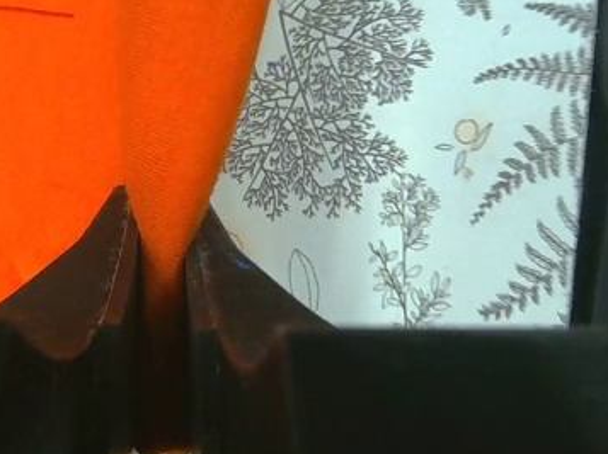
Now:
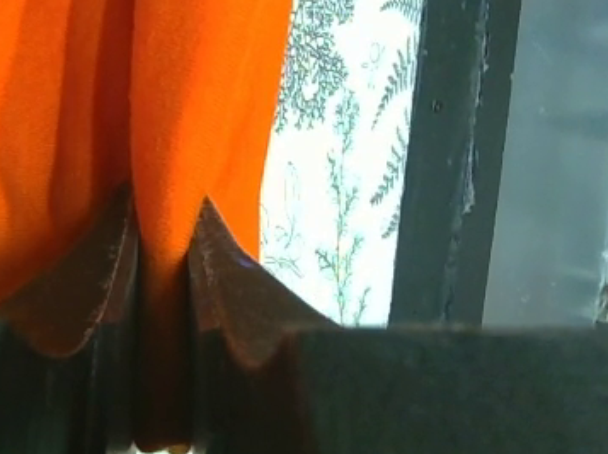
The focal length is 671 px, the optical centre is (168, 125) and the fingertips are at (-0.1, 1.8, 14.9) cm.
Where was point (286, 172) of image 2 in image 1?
[292, 261]
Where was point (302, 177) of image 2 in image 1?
[321, 269]
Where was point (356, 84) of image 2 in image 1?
[427, 169]
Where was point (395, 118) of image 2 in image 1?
[533, 211]
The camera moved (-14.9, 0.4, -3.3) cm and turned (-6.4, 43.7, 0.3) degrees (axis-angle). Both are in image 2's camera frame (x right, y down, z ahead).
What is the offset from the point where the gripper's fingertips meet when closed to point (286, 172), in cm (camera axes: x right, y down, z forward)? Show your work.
In image 1: (292, 261)
Lens distortion: small
With the camera's turn undone = (292, 261) rotated by (6.4, -43.7, -0.3) degrees = (-269, 198)
Disparity in x = -269 − 286 = -555 px
Pixels from centre = -269 − 168 = -437 px
Depth = (focal length × move right − pixels from centre × move ahead) / disparity = (671 × (-14.9) − (-437) × (-3.3)) / (-555) = (-9997.9 − 1442.1) / (-555) = -11440 / (-555) = 20.6 cm
Right of the camera = (x − centre x) × depth / focal length = (286 − 168) × 20.6 / 671 = 3.6 cm
Down from the camera = (y − centre y) × depth / focal length = (172 − 125) × 20.6 / 671 = 1.4 cm
Offset = (right, down, depth) − fingertips = (3.6, 1.4, 20.6) − (-0.1, 1.8, 14.9) = (3.7, -0.4, 5.7) cm
Between the fingers? no
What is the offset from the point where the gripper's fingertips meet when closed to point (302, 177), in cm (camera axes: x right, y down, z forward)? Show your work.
In image 1: (321, 269)
Lens distortion: small
With the camera's turn undone = (321, 269) rotated by (6.4, -43.7, -0.3) degrees = (-230, 203)
Disparity in x = -230 − 302 = -532 px
Pixels from centre = -230 − 168 = -398 px
Depth = (focal length × move right − pixels from centre × move ahead) / disparity = (671 × (-14.9) − (-398) × (-3.3)) / (-532) = (-9997.9 − 1313.4) / (-532) = -11311.3 / (-532) = 21.3 cm
Right of the camera = (x − centre x) × depth / focal length = (302 − 168) × 21.3 / 671 = 4.3 cm
Down from the camera = (y − centre y) × depth / focal length = (177 − 125) × 21.3 / 671 = 1.7 cm
Offset = (right, down, depth) − fingertips = (4.3, 1.7, 21.3) − (-0.1, 1.8, 14.9) = (4.4, -0.1, 6.4) cm
Between the fingers? no
